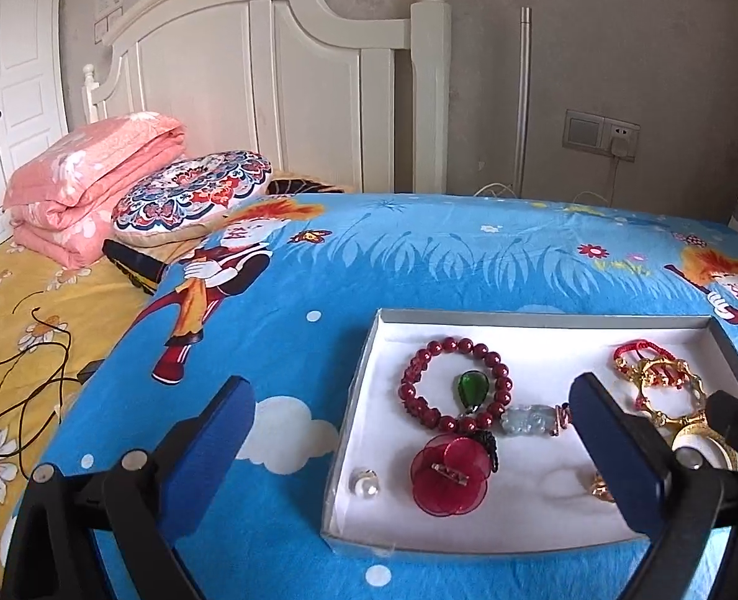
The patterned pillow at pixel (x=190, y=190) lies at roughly 66 cm from the camera.
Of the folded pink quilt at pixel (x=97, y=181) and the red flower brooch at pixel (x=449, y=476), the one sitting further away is the folded pink quilt.
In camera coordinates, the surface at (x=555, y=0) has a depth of 54 cm.
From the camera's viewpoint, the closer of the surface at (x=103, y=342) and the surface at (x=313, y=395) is the surface at (x=313, y=395).
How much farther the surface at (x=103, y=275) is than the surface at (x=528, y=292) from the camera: 43 cm.
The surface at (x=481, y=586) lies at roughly 15 cm from the camera.
